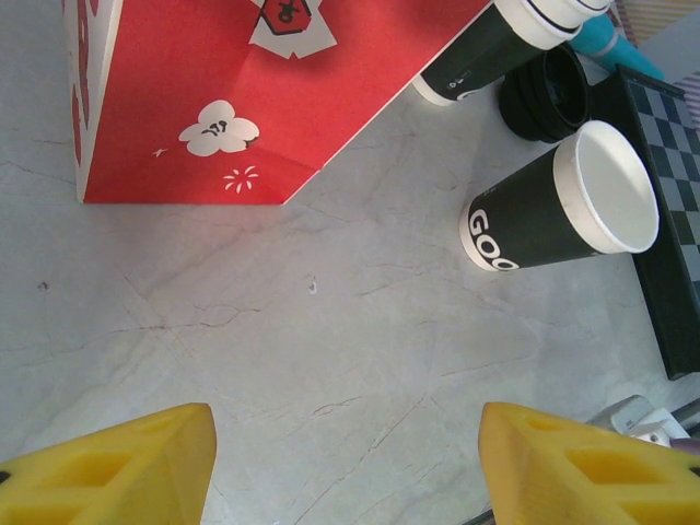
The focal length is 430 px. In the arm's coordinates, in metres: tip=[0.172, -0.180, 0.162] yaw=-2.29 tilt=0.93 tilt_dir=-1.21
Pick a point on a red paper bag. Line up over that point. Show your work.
Red paper bag: pixel (208, 101)
Going straight down, the gripper lands at: (187, 419)
Error right in the image ≈ -0.025 m, after correcting for the viewing angle (in raw pixels, the point is right of the landing spot)
Error up in the image ≈ 0.112 m
Image right, in the arm's axes = (cos(yaw), sin(yaw)) = (cos(-2.29), sin(-2.29)) = (-0.659, -0.752)
Image up, in the arm's axes = (-sin(yaw), cos(yaw)) = (0.752, -0.659)
Move = error right · image right + error up · image up = -0.025 · (-0.659, -0.752) + 0.112 · (0.752, -0.659) = (0.101, -0.055) m
Goal = tip + move = (0.172, -0.180) + (0.101, -0.055) = (0.273, -0.235) m
Length of the move = √(0.101² + (-0.055)²) = 0.115 m
Lined up before moving (within 0.02 m)? 0.115 ≥ 0.02, so no
